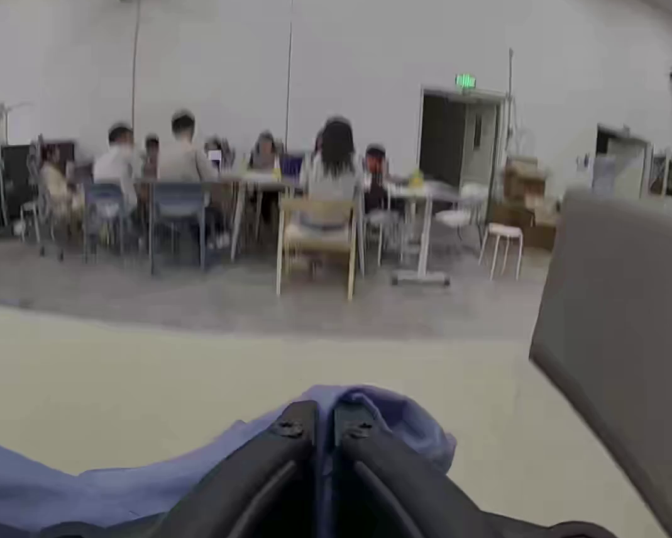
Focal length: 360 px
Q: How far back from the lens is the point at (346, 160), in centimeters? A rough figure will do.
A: 234cm
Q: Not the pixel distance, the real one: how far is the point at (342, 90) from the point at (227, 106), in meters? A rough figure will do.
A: 1.82m
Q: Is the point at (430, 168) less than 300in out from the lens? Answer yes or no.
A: yes
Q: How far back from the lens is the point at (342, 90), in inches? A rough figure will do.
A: 200in
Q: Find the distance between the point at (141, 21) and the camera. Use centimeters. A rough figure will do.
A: 441cm
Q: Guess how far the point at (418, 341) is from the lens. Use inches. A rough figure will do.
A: 41in
